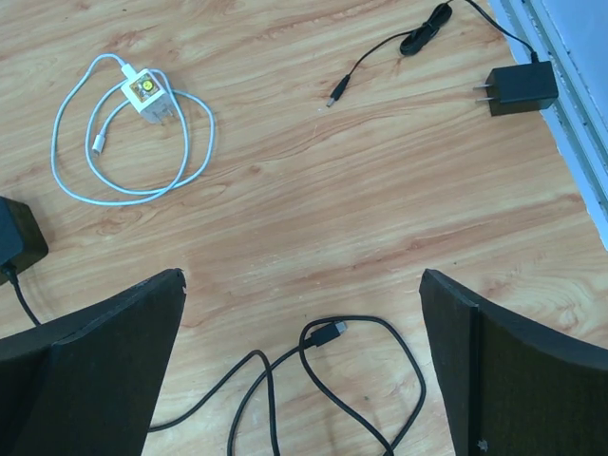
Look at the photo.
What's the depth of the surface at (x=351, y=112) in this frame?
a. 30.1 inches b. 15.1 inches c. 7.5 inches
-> b
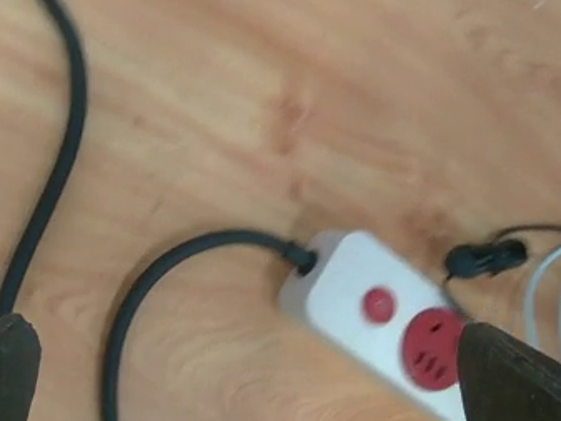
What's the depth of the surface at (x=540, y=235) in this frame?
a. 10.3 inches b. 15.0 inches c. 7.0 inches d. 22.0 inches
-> b
